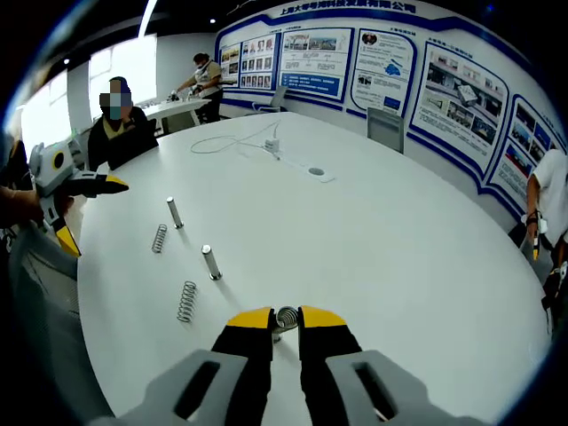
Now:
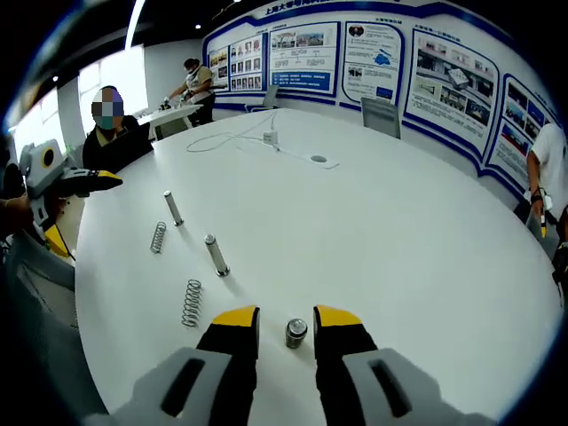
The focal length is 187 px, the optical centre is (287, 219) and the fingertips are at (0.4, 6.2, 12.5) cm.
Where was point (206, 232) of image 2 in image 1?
[203, 238]
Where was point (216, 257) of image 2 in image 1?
[211, 263]
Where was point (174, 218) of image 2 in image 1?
[174, 221]
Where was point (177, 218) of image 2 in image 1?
[177, 222]
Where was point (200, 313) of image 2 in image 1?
[193, 311]
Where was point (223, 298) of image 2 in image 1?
[215, 300]
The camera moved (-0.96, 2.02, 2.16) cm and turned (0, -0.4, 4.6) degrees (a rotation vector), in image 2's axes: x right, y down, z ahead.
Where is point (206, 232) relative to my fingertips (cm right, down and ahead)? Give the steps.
Same point in image 1: (203, 238)
Lens distortion: too large to triangulate
Estimated depth ≈ 25.1 cm
Right of the camera ≈ -11.7 cm
Down from the camera ≈ 1.7 cm
Offset = (right, down, depth) - fingertips = (-11.7, 1.7, 25.1) - (0.4, 6.2, 12.5) = (-12.1, -4.5, 12.6) cm
Would closing now pinch that exact spot? no
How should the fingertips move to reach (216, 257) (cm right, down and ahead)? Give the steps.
Same point in image 1: (211, 263)
Lens distortion: too large to triangulate
Estimated depth ≈ 17.9 cm
Right of the camera ≈ -7.2 cm
Down from the camera ≈ 3.9 cm
Offset = (right, down, depth) - fingertips = (-7.2, 3.9, 17.9) - (0.4, 6.2, 12.5) = (-7.6, -2.3, 5.4) cm
Would closing now pinch that exact spot? no
